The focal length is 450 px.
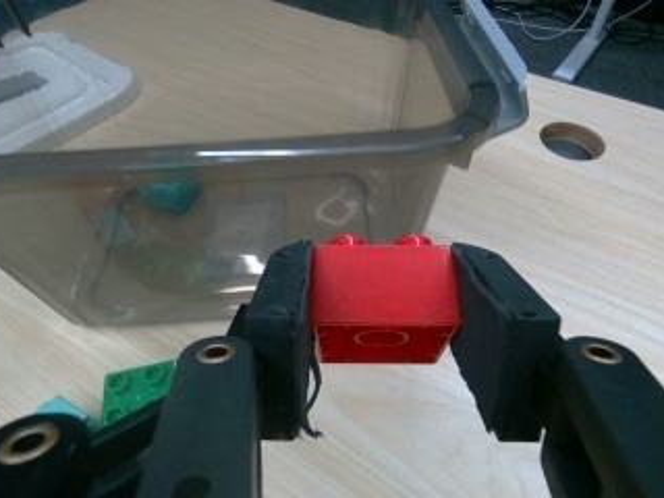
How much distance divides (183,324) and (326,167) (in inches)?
5.92

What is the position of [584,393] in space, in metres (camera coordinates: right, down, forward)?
(0.034, 0.019, 0.060)

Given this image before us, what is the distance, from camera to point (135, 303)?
0.229m

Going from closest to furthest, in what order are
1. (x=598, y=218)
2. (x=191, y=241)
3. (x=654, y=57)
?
(x=191, y=241)
(x=598, y=218)
(x=654, y=57)

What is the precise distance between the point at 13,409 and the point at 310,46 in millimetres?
254

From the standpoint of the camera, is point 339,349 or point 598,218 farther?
point 598,218

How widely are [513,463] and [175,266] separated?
0.179 meters

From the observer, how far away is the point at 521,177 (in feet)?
1.075

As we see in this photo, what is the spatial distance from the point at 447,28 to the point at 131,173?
0.152 m

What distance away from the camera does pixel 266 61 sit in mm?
281

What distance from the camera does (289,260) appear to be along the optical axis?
0.093 metres

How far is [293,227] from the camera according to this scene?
7.40 inches

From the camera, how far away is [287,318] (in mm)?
72

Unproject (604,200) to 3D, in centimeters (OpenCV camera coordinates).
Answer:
(19.2, -3.4, 31.1)

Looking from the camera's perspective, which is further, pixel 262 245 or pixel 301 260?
pixel 262 245

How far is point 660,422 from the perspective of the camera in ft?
0.175

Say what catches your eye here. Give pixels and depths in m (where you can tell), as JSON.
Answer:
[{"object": "red brick", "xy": [382, 301], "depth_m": 0.095}, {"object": "teal brick", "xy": [167, 198], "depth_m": 0.166}, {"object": "clear plastic bin", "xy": [218, 156]}]

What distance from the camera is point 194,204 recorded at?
0.170m
